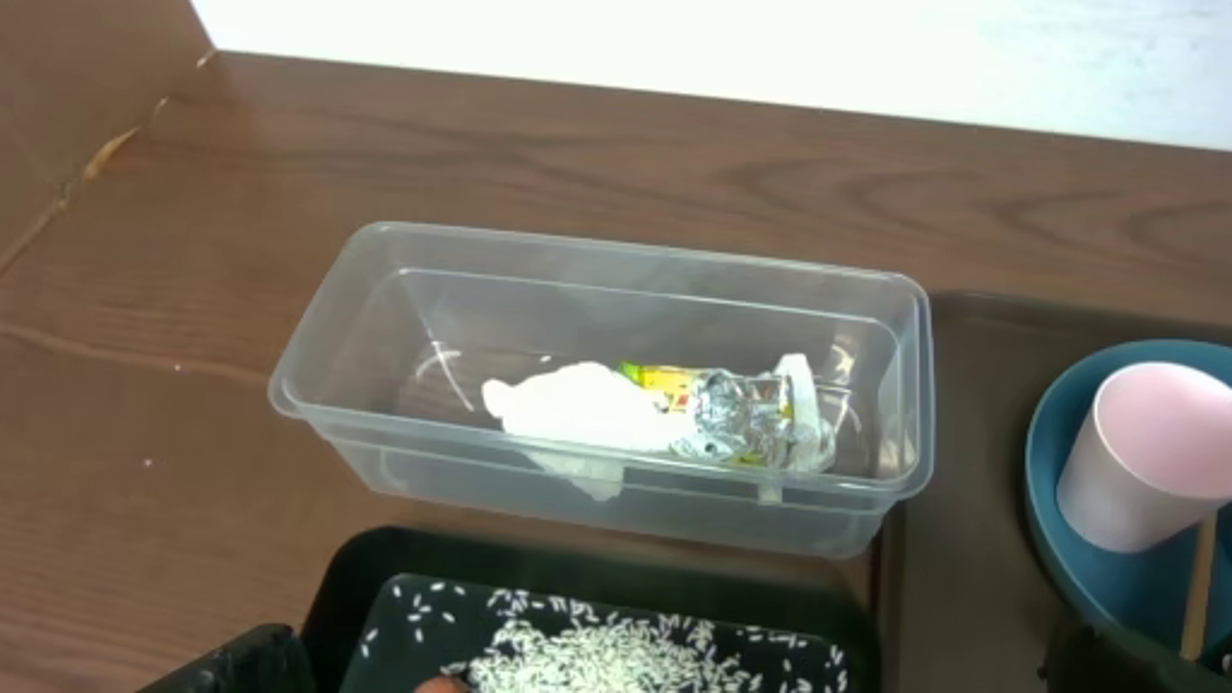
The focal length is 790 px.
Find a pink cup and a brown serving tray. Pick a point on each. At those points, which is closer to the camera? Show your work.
Pink cup: pixel (1168, 455), depth ~ 36.4 cm
Brown serving tray: pixel (970, 609), depth ~ 40.1 cm
Comparison: 36.4 < 40.1
Answer: pink cup
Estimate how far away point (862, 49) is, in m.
0.605
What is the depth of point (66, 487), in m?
0.459
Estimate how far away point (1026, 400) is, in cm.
47.5
